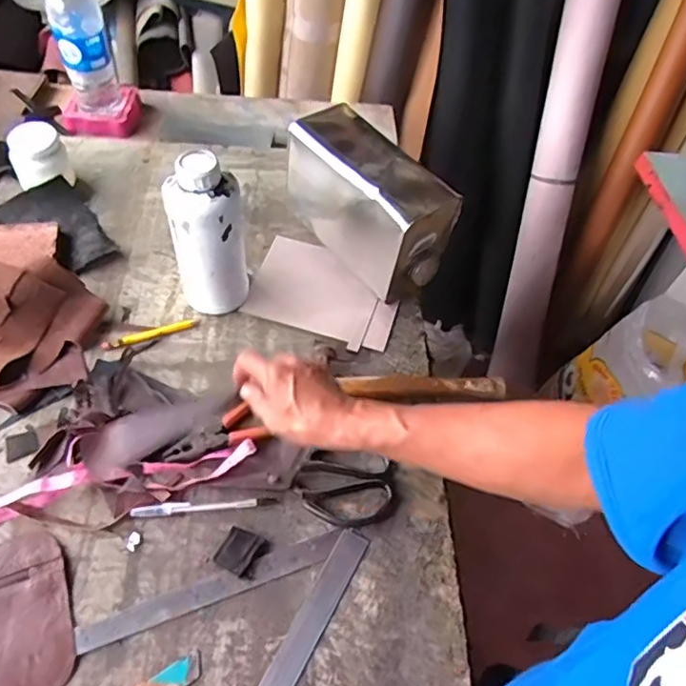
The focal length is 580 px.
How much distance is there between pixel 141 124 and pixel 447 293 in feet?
4.128

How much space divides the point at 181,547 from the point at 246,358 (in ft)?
0.724

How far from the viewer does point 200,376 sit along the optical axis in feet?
2.449

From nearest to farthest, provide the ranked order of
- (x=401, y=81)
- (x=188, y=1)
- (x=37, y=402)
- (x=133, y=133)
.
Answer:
(x=37, y=402) → (x=133, y=133) → (x=401, y=81) → (x=188, y=1)

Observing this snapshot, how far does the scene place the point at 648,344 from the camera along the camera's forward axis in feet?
4.293

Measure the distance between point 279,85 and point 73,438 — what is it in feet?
4.170

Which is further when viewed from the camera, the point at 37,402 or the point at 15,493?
the point at 37,402

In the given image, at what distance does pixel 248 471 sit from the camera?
2.173ft

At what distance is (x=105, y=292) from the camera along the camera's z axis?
2.663ft

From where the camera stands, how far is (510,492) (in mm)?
471

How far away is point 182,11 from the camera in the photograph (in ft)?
5.727

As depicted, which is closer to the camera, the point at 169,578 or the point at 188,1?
the point at 169,578

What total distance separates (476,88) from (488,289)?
30.61 inches

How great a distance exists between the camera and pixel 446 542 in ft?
2.090

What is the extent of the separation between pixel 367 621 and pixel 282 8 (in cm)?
150.4

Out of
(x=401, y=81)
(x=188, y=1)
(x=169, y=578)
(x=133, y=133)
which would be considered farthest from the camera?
(x=188, y=1)

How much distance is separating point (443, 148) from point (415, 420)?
1362mm

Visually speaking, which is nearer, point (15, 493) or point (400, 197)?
point (15, 493)

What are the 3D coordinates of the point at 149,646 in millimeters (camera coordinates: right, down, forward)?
(-186, 291, 557)

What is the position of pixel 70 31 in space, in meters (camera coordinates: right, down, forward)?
(-0.441, -0.505, 0.948)

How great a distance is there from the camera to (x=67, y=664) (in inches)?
21.19

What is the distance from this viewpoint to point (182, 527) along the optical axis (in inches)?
24.57

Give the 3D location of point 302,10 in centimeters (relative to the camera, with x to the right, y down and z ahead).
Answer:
(-10.4, -85.2, 149.7)
